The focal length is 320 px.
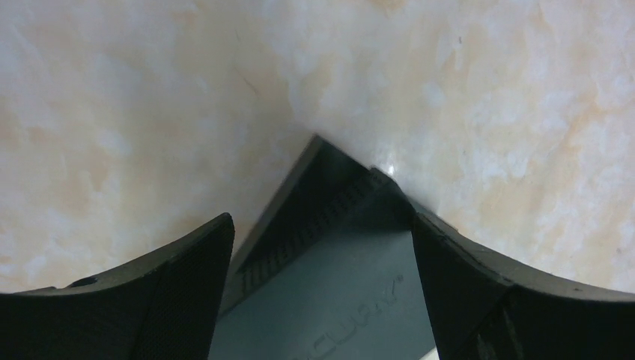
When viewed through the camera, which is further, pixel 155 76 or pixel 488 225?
pixel 488 225

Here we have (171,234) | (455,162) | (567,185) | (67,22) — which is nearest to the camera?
(67,22)

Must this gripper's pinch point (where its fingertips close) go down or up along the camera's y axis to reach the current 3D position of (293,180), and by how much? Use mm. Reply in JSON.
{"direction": "up", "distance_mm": 19}

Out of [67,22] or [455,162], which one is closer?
[67,22]

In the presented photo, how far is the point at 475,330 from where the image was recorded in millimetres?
88

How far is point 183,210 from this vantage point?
17.9 cm

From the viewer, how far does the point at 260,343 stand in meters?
0.154

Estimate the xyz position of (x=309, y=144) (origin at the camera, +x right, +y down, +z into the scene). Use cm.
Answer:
(-0.7, -1.9, 17.7)

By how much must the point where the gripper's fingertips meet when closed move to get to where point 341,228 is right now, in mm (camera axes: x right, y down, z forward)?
(8, 2, -4)

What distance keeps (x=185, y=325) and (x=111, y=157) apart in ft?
0.363

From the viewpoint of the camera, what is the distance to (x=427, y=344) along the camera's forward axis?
0.577 ft

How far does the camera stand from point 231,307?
147 mm

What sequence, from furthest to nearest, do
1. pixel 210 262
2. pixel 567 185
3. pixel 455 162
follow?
1. pixel 567 185
2. pixel 455 162
3. pixel 210 262

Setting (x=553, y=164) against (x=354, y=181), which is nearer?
(x=354, y=181)

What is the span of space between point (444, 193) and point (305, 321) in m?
0.119

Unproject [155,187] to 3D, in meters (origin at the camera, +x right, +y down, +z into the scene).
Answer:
(-0.090, 0.004, 0.173)

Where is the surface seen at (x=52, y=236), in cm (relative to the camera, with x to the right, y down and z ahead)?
(-14.4, 3.0, 16.9)

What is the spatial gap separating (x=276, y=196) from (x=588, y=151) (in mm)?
218

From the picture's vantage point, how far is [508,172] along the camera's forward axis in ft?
0.708

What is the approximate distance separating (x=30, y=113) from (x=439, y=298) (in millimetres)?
198

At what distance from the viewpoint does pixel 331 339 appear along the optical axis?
16.2cm

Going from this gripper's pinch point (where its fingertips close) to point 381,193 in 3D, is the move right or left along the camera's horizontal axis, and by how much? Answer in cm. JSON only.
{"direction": "right", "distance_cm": 2.6}

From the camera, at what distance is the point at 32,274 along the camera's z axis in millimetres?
173

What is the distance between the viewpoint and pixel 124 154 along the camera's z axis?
165 millimetres

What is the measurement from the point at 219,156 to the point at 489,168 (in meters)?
0.169

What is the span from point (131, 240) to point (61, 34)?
10.6 cm

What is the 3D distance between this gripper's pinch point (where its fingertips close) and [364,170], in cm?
3.4
